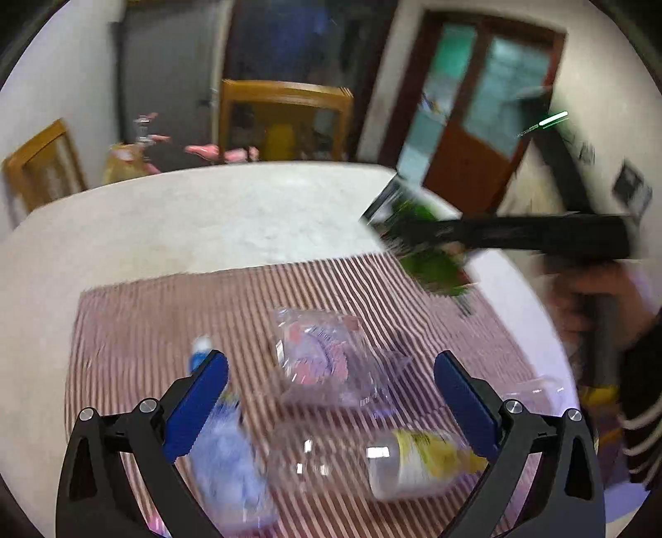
- What's farther from the viewpoint: the point at (449,142) or the point at (154,178)?
= point at (449,142)
- Could you estimate how much farther the point at (157,159) is from the camera than the point at (506,301), in mm? Just the number.
= 729
- Give me the depth of the point at (128,309). (in mm) Just the number.
= 227
- Would you say the point at (243,136) or the point at (423,109) is farther from the camera?
= point at (423,109)
- Between the point at (128,309) and the point at (243,136), what's the distance, in mm? Just the number.
= 635
